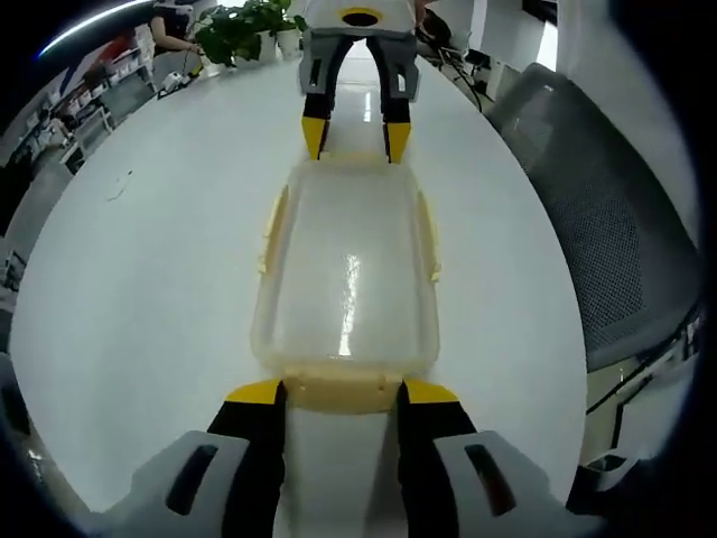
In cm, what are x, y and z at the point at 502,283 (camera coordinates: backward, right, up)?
(-15.6, 11.4, -0.9)

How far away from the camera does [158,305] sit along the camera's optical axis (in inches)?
5.56

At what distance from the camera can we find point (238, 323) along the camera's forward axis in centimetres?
13.9

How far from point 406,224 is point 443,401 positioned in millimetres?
123

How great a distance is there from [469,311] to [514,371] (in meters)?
0.06

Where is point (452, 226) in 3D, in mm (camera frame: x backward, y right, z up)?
(-179, 80, 36)

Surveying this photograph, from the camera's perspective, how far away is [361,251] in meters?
0.16

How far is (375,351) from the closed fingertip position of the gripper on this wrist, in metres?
0.02

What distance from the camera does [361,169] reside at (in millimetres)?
195

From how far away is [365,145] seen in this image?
23.0cm

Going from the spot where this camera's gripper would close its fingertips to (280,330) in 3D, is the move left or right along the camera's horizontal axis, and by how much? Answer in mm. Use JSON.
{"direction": "left", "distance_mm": 42}

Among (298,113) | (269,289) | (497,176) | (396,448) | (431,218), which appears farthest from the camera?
(298,113)

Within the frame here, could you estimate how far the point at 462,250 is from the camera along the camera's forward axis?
0.17 m

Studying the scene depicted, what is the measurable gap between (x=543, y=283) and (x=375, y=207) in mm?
160

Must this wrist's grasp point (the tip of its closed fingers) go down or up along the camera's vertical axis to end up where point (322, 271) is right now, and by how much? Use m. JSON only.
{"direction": "up", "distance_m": 0.050}

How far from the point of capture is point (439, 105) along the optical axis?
12.11 inches

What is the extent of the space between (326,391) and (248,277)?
94 millimetres

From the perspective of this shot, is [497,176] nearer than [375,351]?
No

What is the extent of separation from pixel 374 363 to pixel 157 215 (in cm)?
25.8

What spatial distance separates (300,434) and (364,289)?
3.80 inches

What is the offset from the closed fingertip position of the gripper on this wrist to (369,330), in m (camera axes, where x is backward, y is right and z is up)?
(-0.011, 0.011, 0.016)

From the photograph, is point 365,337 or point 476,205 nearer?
point 365,337

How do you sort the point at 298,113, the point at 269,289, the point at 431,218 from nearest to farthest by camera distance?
the point at 269,289, the point at 431,218, the point at 298,113

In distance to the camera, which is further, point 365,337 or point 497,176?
point 497,176

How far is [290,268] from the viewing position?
15.5 centimetres

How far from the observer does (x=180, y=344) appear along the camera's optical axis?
12.9 centimetres

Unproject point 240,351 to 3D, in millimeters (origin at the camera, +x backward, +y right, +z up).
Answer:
(-131, -71, -50)
